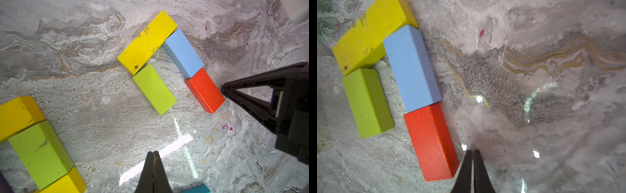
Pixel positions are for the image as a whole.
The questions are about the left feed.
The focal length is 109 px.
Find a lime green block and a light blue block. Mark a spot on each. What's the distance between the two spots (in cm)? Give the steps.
Lime green block: pixel (154, 89), depth ≈ 14.2 cm
Light blue block: pixel (182, 53), depth ≈ 15.1 cm
Difference across the image ≈ 6.2 cm
Depth difference = 15.1 − 14.2 = 0.9 cm
Distance = √(difference across the image² + depth difference²) = √(6.2² + 0.9²) = 6.3 cm
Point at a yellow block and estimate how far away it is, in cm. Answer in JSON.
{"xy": [146, 43], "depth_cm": 14.1}
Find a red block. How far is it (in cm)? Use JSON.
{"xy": [204, 90], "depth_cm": 15.7}
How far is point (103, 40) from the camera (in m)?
0.14
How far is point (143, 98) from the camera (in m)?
0.15
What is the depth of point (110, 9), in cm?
14.6
